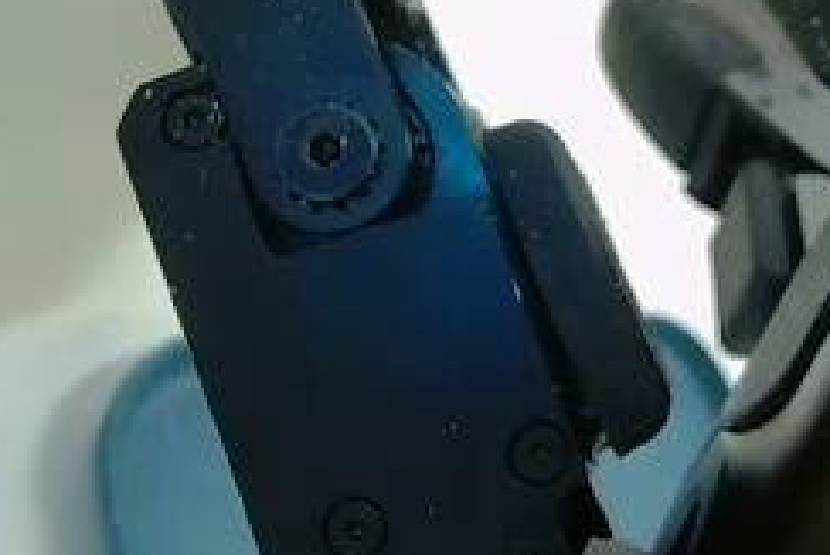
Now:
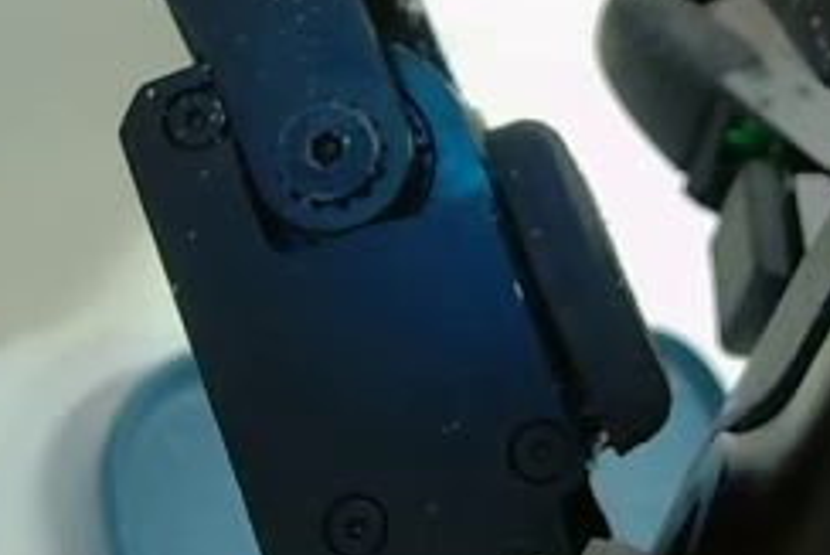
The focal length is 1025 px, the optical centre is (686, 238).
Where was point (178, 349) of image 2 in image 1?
[174, 336]
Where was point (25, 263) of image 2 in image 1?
[18, 248]
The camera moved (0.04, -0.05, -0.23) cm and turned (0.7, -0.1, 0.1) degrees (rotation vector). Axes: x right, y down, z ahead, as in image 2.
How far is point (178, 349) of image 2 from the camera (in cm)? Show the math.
Same point in image 1: (174, 336)
Lens distortion: small
Corrected for the turn = (174, 336) rotated by (-0.7, 0.1, -0.1) degrees = (176, 349)
Parallax in x = 176 − 178 = -2 px, too small to triangulate
Estimated depth ≈ 25.8 cm
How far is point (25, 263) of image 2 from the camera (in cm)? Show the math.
Same point in image 1: (18, 248)
Lens distortion: small
Corrected for the turn = (18, 248) rotated by (-0.7, 0.1, -0.1) degrees = (20, 262)
Parallax in x = 20 − 25 = -5 px, too small to triangulate
Estimated depth ≈ 20.0 cm
